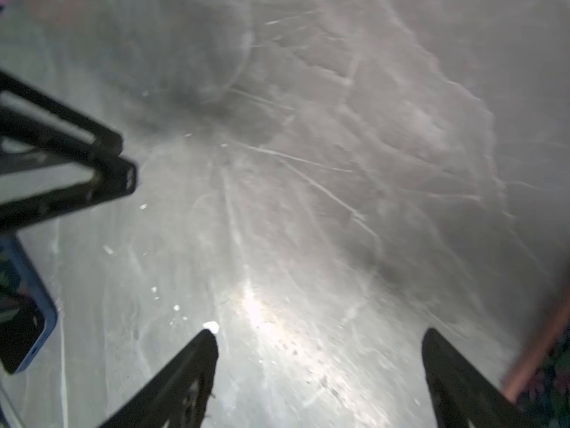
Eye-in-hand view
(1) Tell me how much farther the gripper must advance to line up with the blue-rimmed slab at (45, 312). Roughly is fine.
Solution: 11 centimetres.
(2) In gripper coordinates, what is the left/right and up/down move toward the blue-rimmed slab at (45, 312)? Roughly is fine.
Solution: 25 centimetres to the left and 11 centimetres down.
